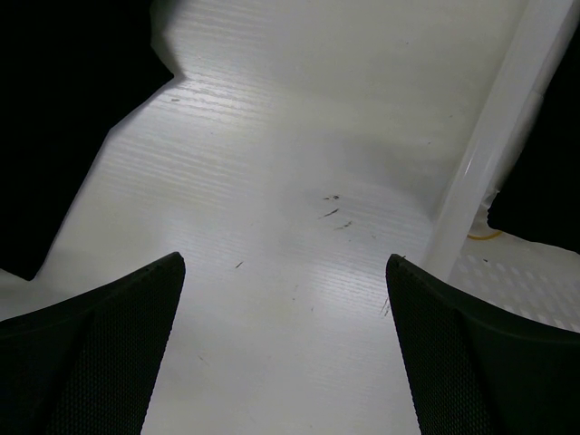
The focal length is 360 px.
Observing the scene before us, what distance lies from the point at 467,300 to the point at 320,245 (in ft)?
0.559

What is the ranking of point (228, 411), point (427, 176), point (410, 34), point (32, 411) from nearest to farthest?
point (32, 411) → point (410, 34) → point (427, 176) → point (228, 411)

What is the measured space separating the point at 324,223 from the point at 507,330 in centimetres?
18.7

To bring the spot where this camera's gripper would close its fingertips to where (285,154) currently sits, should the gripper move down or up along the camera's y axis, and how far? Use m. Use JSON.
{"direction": "up", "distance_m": 0.060}

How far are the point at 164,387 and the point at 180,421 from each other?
0.042 m

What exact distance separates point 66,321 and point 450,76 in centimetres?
23.2

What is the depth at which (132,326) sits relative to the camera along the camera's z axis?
104 mm

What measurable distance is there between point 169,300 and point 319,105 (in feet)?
0.509

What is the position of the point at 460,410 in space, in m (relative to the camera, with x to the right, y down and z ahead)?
(0.037, 0.045, 0.081)

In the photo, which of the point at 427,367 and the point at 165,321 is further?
the point at 165,321

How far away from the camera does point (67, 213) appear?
0.266 meters

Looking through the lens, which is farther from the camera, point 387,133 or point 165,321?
point 387,133

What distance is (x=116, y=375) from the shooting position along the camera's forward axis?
0.095m

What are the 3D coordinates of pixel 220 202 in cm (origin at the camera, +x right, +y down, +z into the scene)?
(-5.6, -0.9, 25.6)

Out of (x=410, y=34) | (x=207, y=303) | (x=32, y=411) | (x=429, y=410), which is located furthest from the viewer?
(x=207, y=303)

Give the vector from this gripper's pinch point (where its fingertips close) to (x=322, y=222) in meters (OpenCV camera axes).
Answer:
(0.023, -0.014, 0.107)

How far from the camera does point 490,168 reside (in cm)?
13.6

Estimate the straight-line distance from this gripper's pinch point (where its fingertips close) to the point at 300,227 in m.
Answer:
0.110

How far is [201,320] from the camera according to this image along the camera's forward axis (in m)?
0.290

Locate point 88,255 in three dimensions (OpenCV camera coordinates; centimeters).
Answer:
(-16.4, 3.1, 27.6)

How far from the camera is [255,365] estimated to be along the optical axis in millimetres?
301

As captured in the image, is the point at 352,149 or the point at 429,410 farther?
the point at 352,149

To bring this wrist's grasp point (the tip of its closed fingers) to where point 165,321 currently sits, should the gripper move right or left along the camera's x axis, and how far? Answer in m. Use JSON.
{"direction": "left", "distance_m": 0.042}

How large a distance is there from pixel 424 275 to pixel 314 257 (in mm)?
153

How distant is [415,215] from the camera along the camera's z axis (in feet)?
0.822

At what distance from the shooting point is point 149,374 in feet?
0.382

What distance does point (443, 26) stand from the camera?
0.212m
